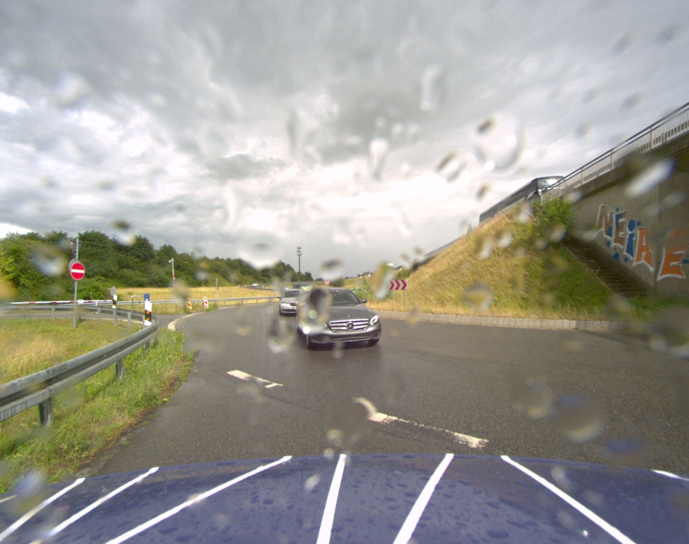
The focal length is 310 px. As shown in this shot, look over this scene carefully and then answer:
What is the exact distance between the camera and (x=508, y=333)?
30.5ft

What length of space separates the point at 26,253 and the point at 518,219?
4842cm

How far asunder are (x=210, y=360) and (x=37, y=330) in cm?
1148

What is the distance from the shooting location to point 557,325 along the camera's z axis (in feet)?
30.5

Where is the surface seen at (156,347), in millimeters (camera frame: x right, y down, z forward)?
(-4735, 1917, 7792)

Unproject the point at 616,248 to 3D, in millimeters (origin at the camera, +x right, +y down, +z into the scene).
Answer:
(12756, -1045, 14927)

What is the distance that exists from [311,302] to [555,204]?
14.9 metres

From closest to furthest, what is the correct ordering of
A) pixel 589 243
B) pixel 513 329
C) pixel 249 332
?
1. pixel 513 329
2. pixel 249 332
3. pixel 589 243

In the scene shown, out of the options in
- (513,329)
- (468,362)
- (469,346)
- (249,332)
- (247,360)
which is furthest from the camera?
(249,332)

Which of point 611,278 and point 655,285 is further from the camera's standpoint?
point 611,278

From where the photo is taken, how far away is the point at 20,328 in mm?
13902

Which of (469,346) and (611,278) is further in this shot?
(611,278)

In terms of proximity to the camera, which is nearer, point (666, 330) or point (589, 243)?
point (666, 330)

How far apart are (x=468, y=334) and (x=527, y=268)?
28.0ft

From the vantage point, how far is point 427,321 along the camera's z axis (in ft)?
39.8

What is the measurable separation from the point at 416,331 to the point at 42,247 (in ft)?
154

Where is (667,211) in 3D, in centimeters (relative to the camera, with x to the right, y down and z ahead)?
(1274, -232, 1268)

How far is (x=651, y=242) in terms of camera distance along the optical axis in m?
13.0

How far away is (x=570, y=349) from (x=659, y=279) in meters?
9.33

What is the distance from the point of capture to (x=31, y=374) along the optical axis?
6774 mm

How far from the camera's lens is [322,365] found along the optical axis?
6555 mm

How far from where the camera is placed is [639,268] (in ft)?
44.3

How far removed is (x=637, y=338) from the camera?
7.92m
